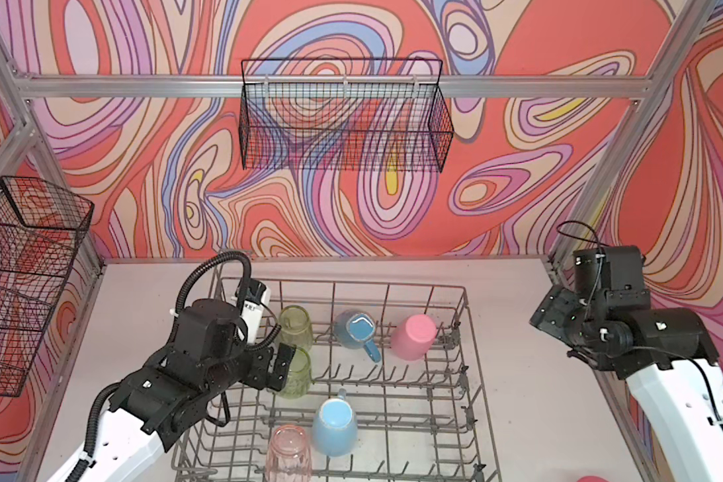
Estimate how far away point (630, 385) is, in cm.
49.0
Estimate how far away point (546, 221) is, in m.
1.21
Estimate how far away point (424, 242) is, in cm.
125.7
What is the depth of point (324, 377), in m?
0.94
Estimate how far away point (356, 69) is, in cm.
93.4
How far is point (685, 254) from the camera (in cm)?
86.0
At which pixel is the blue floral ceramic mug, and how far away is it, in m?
(352, 329), 0.898 m
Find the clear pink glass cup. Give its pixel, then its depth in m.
(289, 453), 0.784 m
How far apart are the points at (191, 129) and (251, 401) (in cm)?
57.7
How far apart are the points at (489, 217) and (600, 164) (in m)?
0.25
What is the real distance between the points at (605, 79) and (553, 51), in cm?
12.4
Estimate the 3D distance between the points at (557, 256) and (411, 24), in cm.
72.0
